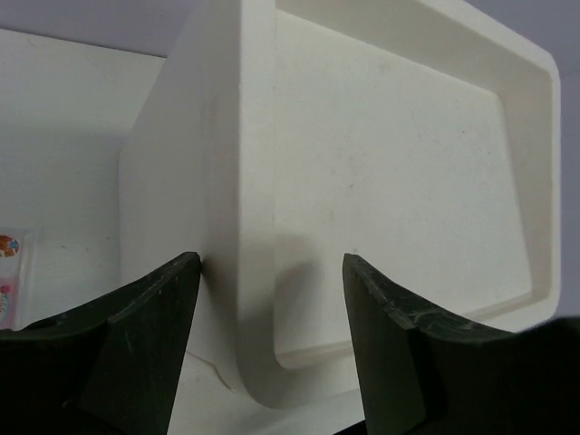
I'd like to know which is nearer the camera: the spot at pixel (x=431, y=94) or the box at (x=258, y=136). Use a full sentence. For the spot at pixel (x=431, y=94) versus the box at (x=258, y=136), closer to the camera is the box at (x=258, y=136).
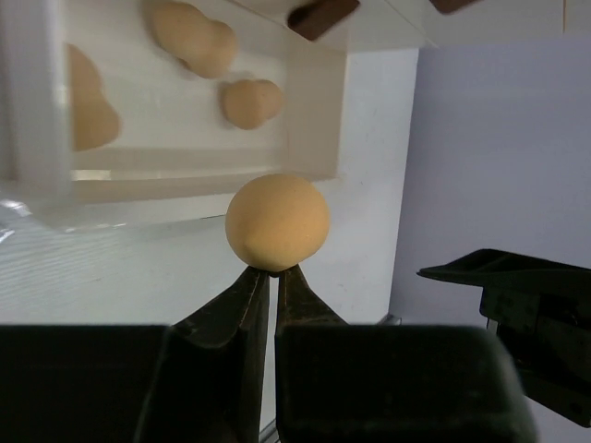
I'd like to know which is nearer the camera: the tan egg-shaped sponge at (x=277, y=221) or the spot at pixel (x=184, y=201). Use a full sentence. For the tan egg-shaped sponge at (x=277, y=221) versus the spot at pixel (x=184, y=201), closer to the camera is the tan egg-shaped sponge at (x=277, y=221).
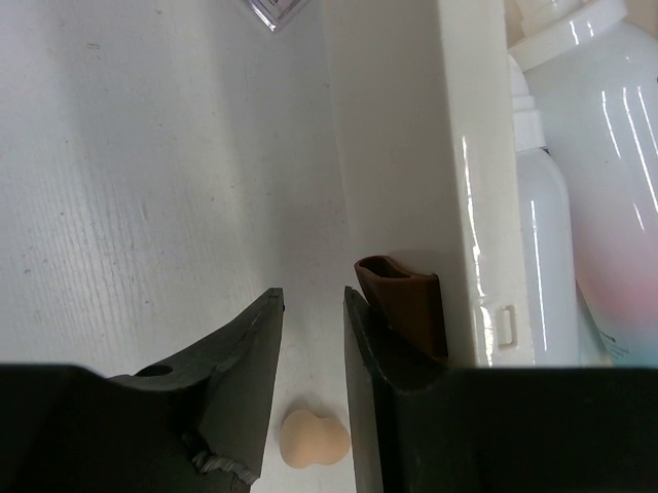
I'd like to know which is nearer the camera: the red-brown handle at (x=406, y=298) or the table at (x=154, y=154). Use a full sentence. For the red-brown handle at (x=406, y=298) versus the table at (x=154, y=154), closer to the camera is the red-brown handle.
